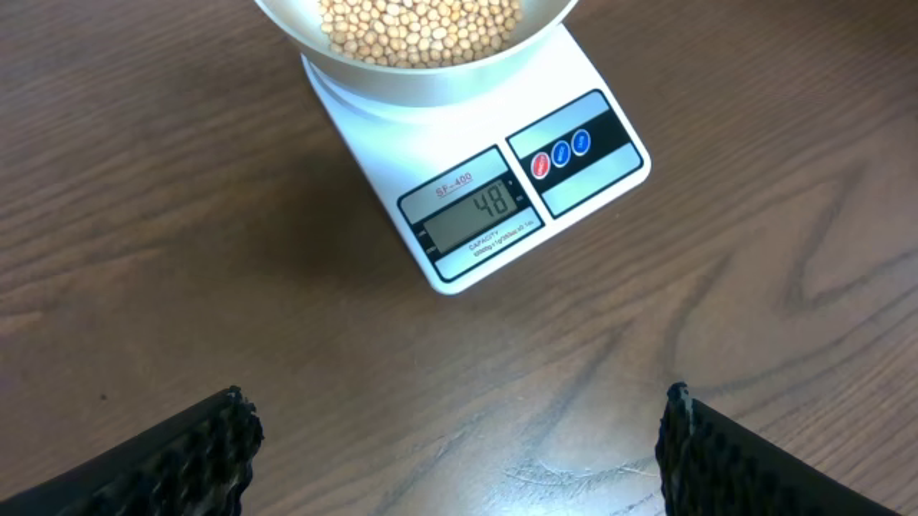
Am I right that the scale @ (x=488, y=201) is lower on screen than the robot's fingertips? No.
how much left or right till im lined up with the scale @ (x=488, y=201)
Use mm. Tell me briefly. Compared with the fingertips, the scale @ (x=488, y=201) sits off to the side by 15 millimeters right.
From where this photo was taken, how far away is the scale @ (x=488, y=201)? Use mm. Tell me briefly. The scale @ (x=488, y=201) appears at a camera distance of 269 millimeters.
